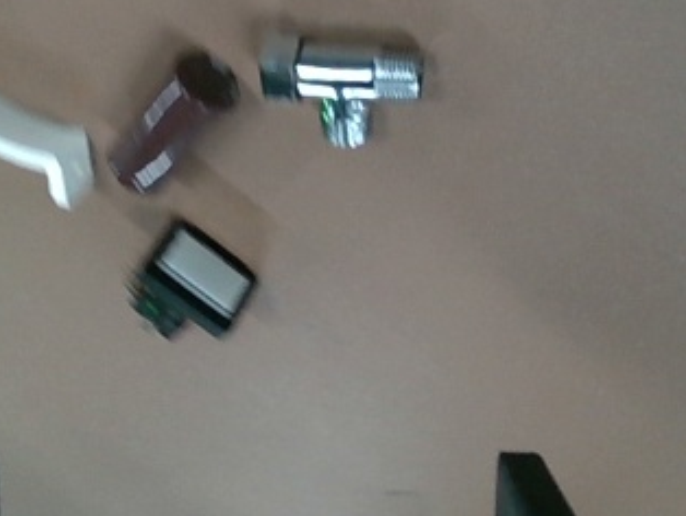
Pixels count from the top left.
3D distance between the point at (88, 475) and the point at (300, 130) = 328 mm
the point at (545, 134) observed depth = 318 mm
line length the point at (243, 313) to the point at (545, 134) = 180 mm
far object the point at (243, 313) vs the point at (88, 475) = the point at (88, 475)
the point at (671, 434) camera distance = 402 mm
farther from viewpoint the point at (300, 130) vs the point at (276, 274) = the point at (276, 274)
